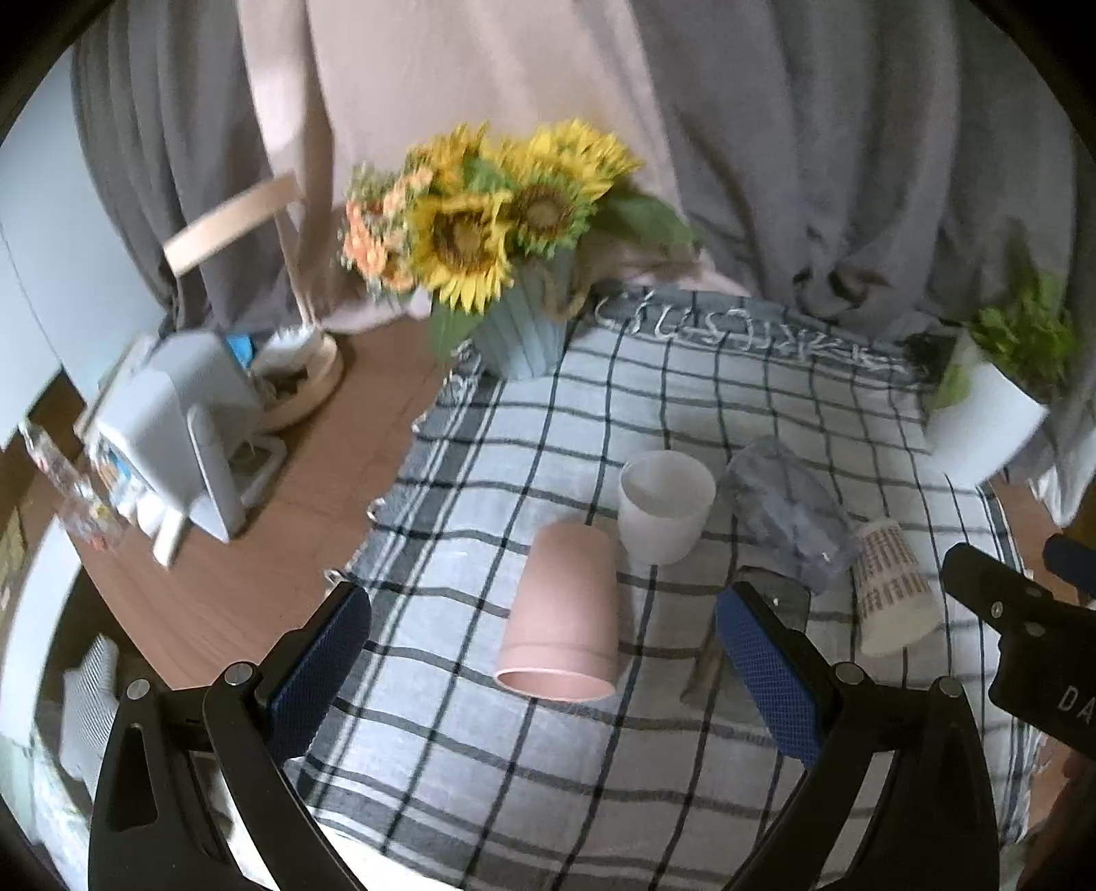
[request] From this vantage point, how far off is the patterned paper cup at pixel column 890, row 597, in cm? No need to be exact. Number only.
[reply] 21
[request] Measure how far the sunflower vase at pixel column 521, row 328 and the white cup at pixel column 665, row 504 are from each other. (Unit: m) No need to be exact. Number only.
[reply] 0.23
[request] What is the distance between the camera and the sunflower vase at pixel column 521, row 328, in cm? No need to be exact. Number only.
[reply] 40
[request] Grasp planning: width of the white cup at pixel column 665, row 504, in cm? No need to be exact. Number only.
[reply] 6
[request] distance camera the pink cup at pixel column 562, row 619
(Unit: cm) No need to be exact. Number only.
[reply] 23
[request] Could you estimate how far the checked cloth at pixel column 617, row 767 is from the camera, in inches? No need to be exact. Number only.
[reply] 9
